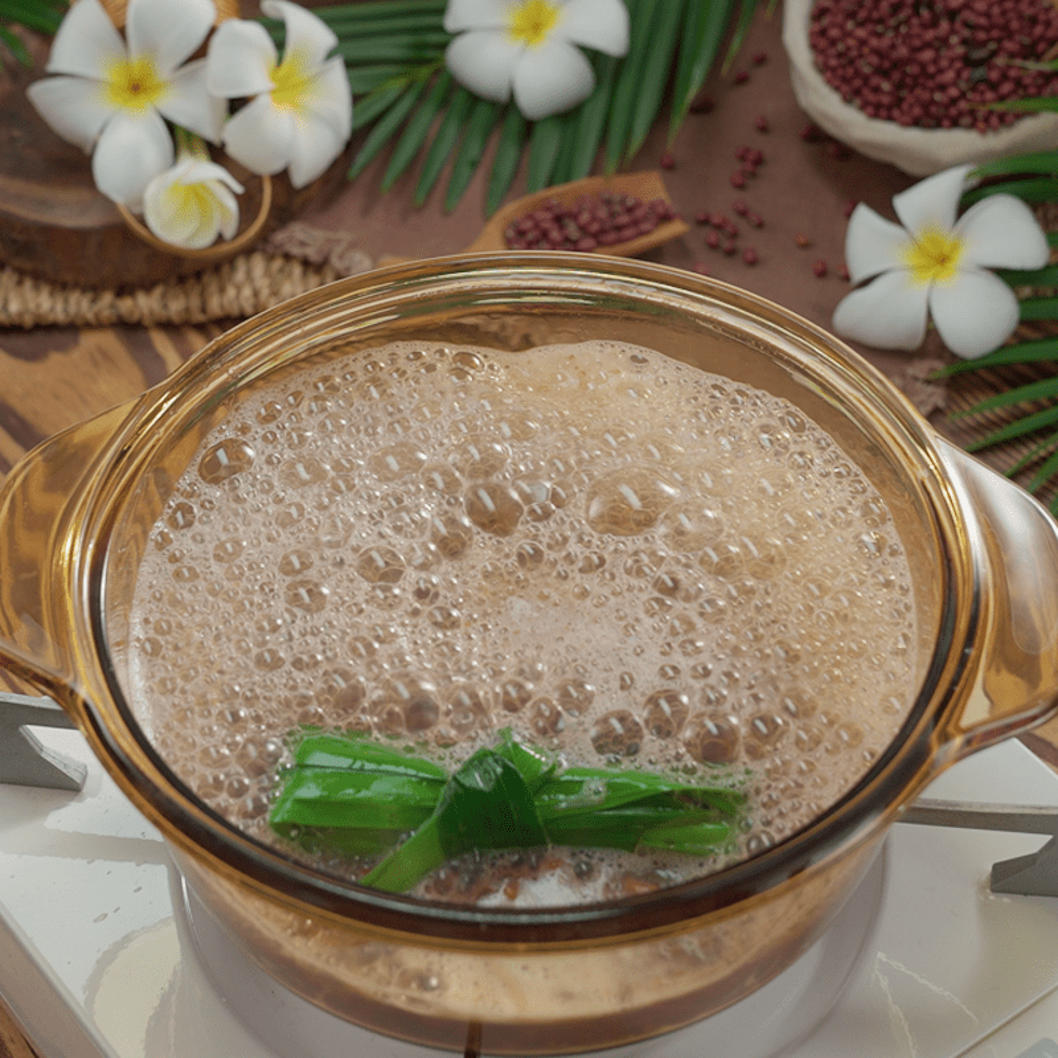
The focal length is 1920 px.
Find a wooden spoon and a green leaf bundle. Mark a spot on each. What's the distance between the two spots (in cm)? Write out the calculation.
Wooden spoon: pixel (571, 196), depth ≈ 70.8 cm
Green leaf bundle: pixel (484, 804), depth ≈ 43.4 cm
Gap across the image ≈ 18.7 cm
Depth gap = 70.8 - 43.4 = 27.4 cm
Straight-line distance = √(gap across the image² + depth gap²) = √(18.7² + 27.4²) = 33.2 cm
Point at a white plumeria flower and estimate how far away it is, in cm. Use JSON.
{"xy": [936, 269], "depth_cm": 68.6}
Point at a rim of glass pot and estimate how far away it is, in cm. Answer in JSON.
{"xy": [515, 922], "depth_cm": 38.9}
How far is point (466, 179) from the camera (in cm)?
71.3
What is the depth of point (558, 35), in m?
0.72
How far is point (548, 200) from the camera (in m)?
0.71
